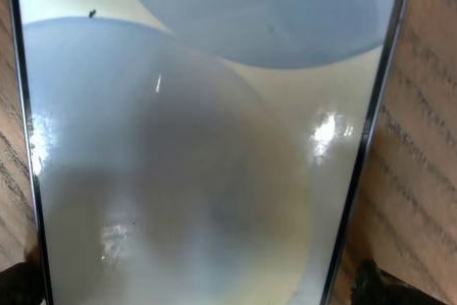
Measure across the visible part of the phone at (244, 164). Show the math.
True size ≈ 8.4 cm
Endpoints: (30, 164), (362, 164)
Size in the image = 362 − 30 = 332 px
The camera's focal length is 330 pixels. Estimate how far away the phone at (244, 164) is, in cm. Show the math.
Distance = focal length × true size / size in the image = 330 × 8.4 / 332 = 8.3 cm
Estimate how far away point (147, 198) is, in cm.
8.6
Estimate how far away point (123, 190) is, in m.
0.086
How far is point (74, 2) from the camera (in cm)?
7.0
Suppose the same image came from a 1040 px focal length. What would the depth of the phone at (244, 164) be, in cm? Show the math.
Distance = focal length × true size / size in the image = 1040 × 8.4 / 332 = 26.3 cm
